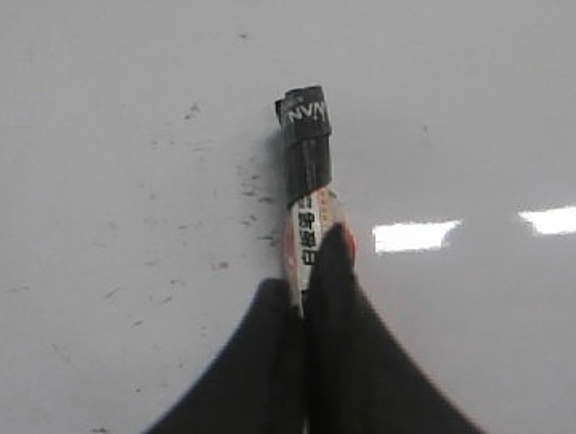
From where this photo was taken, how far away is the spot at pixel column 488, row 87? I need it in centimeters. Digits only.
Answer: 34.1
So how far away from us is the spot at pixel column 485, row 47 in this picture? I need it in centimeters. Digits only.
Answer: 34.2
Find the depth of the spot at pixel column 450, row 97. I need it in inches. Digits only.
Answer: 13.4
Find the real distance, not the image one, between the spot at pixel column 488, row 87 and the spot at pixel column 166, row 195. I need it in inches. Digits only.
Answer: 5.9
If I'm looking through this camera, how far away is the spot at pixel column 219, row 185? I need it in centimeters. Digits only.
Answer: 34.1
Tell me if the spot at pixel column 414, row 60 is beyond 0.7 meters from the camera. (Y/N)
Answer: N
